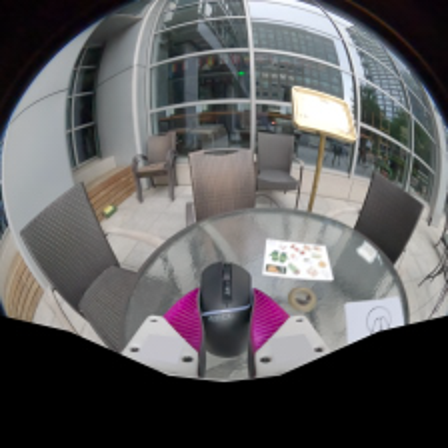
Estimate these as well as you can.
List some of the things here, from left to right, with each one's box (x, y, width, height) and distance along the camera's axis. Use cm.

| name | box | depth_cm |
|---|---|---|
| wooden bench | [86, 166, 50, 54] | 242.9 |
| yellow green object | [102, 206, 14, 12] | 220.3 |
| brown wicker chair | [132, 130, 46, 72] | 262.8 |
| brown wicker chair | [186, 148, 72, 76] | 129.7 |
| brown wicker chair | [256, 132, 48, 76] | 229.5 |
| sticker sheet | [262, 240, 72, 40] | 49.0 |
| tape roll | [288, 288, 28, 24] | 37.9 |
| gold sign stand | [292, 86, 64, 126] | 77.0 |

